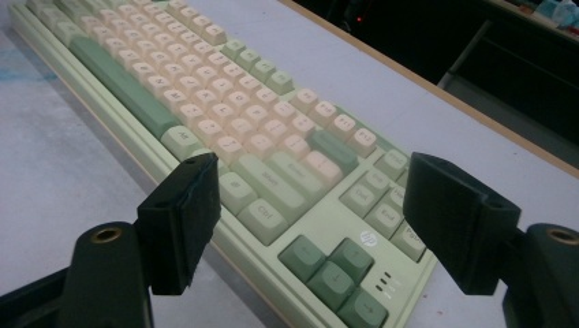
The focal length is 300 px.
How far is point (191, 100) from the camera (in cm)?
21.2
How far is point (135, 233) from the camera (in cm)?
6.8
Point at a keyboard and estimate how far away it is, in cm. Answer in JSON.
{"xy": [183, 92], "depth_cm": 21.5}
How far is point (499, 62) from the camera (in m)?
1.350
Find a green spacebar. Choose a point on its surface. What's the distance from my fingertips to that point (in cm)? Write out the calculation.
Where the fingertips would meet: pixel (312, 181), depth ≈ 11.2 cm
Green spacebar: pixel (135, 97), depth ≈ 19.3 cm
Forward = object depth − fingertip depth = 19.3 − 11.2 = 8.1 cm
Right of the fingertips ≈ -10.9 cm
Down from the fingertips ≈ -5.0 cm
Straight-line distance = √(forward² + right² + down²) = √(8.1² + (-10.9)² + (-5.0)²) = 14.5 cm
